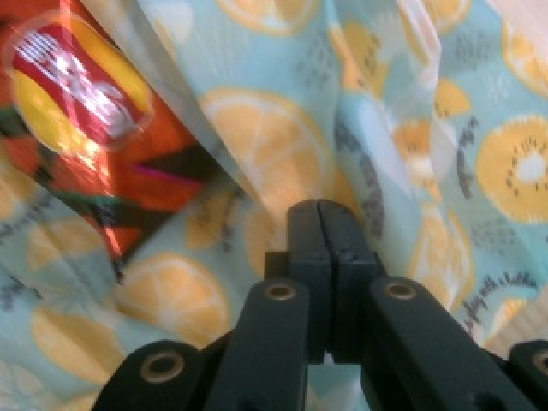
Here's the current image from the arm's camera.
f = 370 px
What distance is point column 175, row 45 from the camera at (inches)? Roughly 3.9in.
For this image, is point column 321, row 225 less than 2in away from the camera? no
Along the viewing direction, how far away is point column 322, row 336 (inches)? 3.2in from the camera.
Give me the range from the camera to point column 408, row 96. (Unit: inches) I'd estimate 5.4in.
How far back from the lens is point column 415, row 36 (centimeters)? The camera is 13.0cm from point column 415, row 36.
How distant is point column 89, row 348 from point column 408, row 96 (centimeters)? I'd say 15.1cm.
